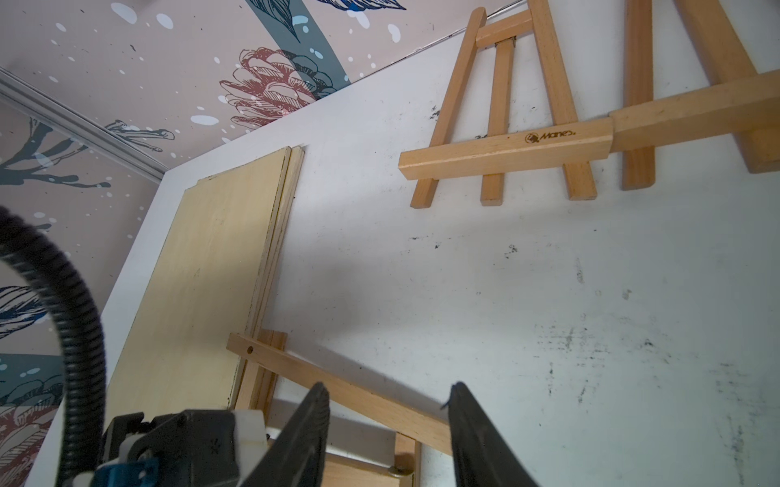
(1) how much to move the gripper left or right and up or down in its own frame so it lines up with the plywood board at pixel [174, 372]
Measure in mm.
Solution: 300 to the left; 236 down
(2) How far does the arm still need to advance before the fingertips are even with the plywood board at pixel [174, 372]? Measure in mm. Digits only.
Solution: 199
